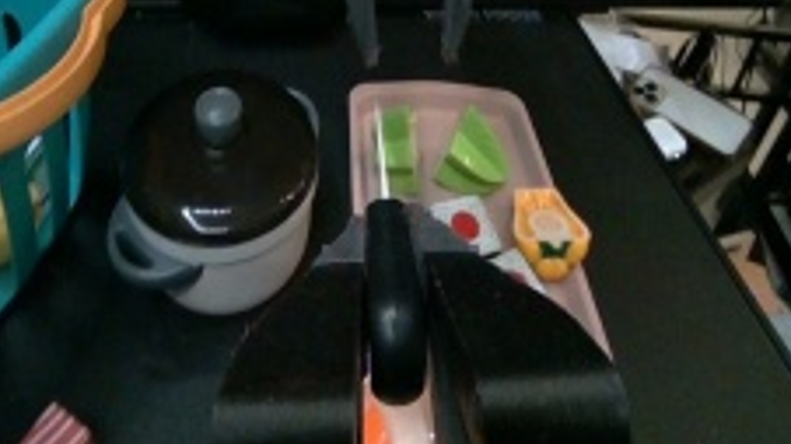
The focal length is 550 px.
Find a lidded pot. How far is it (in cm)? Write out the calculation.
Position in the image: (222, 197)
Edges: (124, 170), (308, 211)
Span in the image = √((308 − 124)² + (211 − 170)²) = 189 px
Real span ≈ 9.5 cm
Depth = focal length × real span / span in the image = 550 × 9.5 / 189 = 27.6 cm
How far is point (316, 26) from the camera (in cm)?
47.5
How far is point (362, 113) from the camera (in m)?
0.41
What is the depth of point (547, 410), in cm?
7.1
